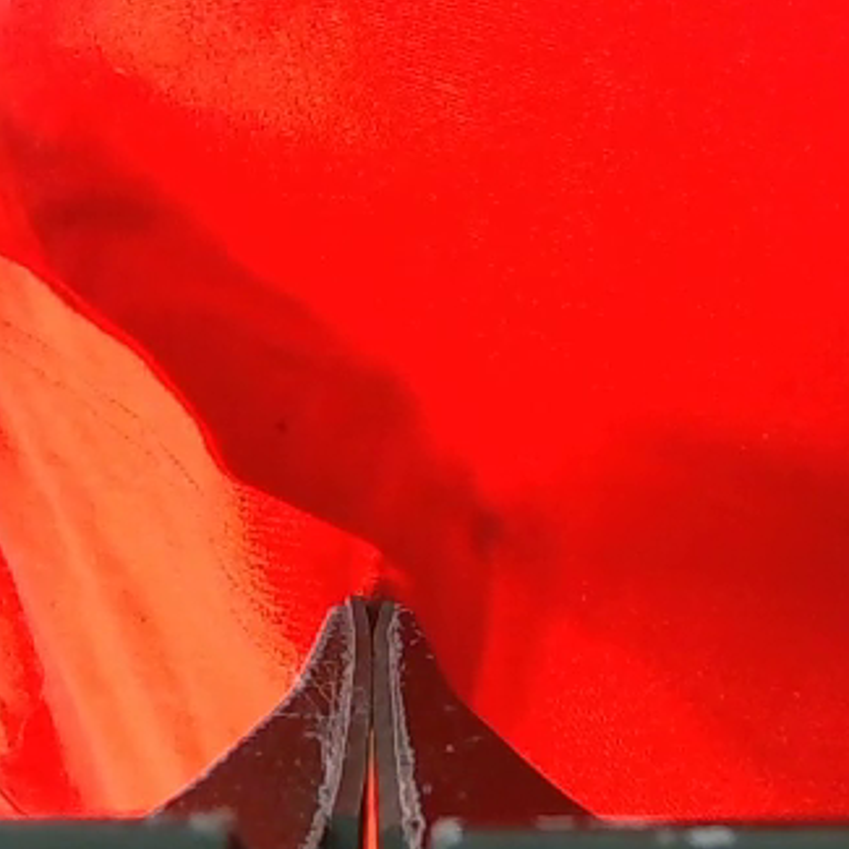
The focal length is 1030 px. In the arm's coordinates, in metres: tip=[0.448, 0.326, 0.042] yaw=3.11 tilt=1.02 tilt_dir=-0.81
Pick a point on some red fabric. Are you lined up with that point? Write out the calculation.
Red fabric: pixel (693, 257)
Spot straight below the gripper: (488, 596)
Gap right in the image ≈ 0.035 m
Gap up in the image ≈ 0.053 m
Image right, in the arm's axes = (cos(yaw), sin(yaw)) = (cos(3.11), sin(3.11)) = (-1.000, 0.032)
Image up, in the arm's axes = (-sin(yaw), cos(yaw)) = (-0.032, -1.000)
Move = gap right · image right + gap up · image up = 0.035 · (-1.000, 0.032) + 0.053 · (-0.032, -1.000) = (-0.037, -0.052) m
Goal = tip + move = (0.448, 0.326) + (-0.037, -0.052) = (0.411, 0.274) m
Distance to move = √((-0.037)² + (-0.052)²) = 0.064 m
Lined up (within 0.02 m)? 0.064 ≥ 0.02, so no
